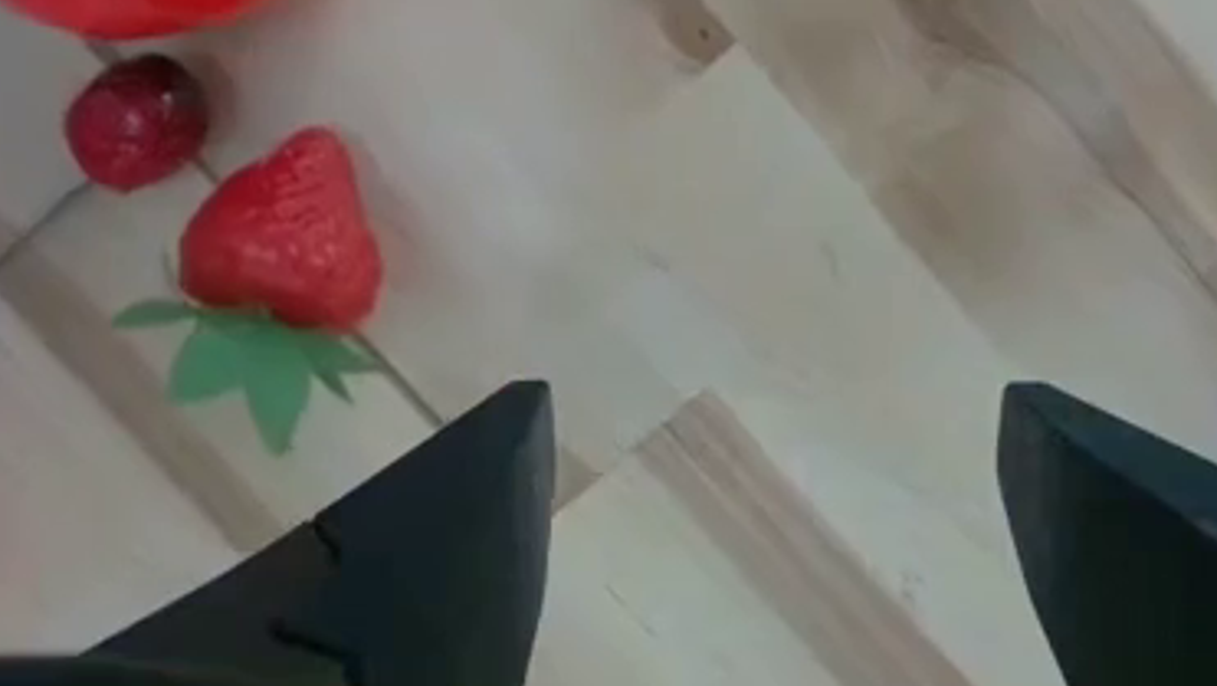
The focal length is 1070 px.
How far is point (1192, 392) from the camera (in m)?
0.197
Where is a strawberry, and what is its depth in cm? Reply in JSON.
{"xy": [283, 228], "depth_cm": 16.6}
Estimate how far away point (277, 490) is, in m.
0.197
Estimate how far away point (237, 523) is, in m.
0.198
